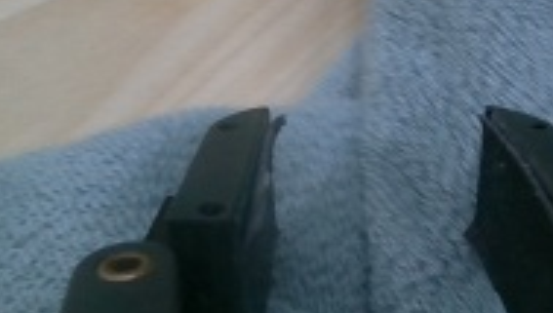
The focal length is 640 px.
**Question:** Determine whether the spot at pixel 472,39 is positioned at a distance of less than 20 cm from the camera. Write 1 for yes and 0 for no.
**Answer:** 1

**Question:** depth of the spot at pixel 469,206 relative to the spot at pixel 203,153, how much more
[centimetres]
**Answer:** 2.3

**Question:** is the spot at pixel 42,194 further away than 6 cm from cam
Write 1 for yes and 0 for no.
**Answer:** 1

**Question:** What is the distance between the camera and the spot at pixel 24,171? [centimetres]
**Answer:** 10.7

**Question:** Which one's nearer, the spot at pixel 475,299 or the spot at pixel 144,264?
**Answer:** spot at pixel 144,264

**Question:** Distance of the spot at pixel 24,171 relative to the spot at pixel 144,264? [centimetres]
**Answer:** 4.6

